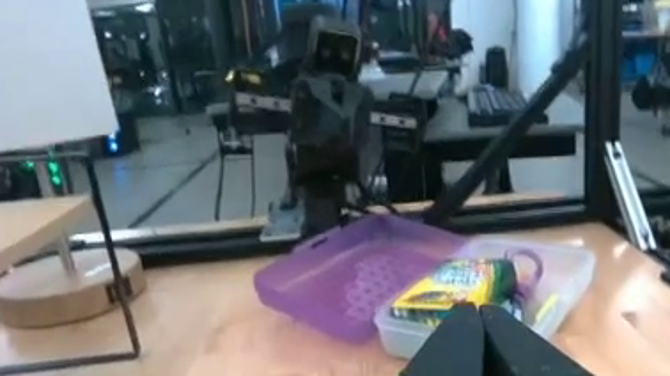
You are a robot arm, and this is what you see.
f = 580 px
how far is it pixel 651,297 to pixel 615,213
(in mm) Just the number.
222

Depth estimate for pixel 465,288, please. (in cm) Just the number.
46.8

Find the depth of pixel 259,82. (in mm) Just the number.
561

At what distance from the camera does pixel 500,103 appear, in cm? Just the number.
127.8

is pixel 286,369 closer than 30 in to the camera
yes

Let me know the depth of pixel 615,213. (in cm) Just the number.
69.6

